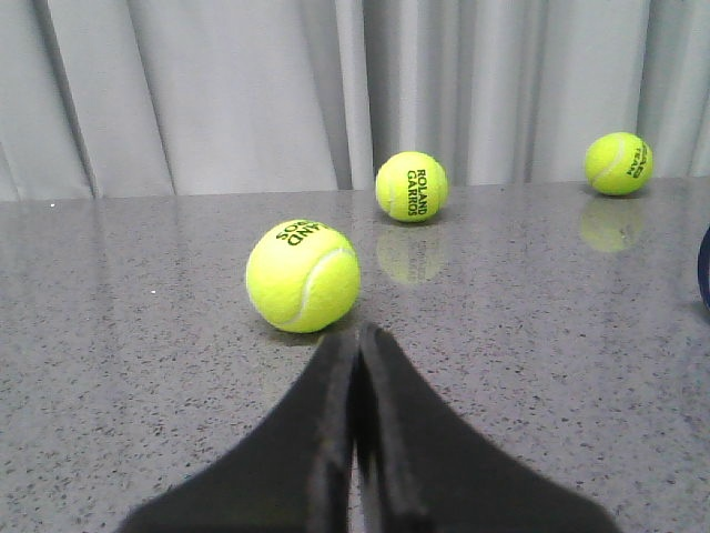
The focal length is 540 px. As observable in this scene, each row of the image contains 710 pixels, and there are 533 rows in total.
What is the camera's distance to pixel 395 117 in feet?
2.102

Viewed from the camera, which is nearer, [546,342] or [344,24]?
[546,342]

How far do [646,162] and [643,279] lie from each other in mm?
214

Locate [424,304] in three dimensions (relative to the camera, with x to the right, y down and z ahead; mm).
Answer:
(46, 42, 367)

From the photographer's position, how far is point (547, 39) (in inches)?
24.23

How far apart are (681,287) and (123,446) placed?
35.4 cm

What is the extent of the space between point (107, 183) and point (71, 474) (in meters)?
0.497

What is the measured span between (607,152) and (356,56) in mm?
283

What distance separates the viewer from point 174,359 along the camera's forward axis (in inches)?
12.49

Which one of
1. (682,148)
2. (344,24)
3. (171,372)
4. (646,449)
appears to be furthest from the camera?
(682,148)

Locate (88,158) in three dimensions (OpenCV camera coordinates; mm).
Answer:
(-326, -102, 667)

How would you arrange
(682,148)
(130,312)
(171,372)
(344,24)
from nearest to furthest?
(171,372) → (130,312) → (344,24) → (682,148)

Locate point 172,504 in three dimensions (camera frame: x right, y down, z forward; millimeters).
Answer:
(-20, 28, 59)

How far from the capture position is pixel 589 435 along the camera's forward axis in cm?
24.1

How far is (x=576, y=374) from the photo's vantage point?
0.284 m

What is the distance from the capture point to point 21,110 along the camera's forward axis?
2.060 feet

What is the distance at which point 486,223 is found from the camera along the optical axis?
0.518m

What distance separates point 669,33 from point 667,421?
20.14 inches

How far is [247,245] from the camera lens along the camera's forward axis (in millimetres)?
492

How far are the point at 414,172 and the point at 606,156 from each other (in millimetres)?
211

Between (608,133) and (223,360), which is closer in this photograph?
(223,360)

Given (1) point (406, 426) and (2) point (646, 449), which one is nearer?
(1) point (406, 426)

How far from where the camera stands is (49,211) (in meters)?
0.635
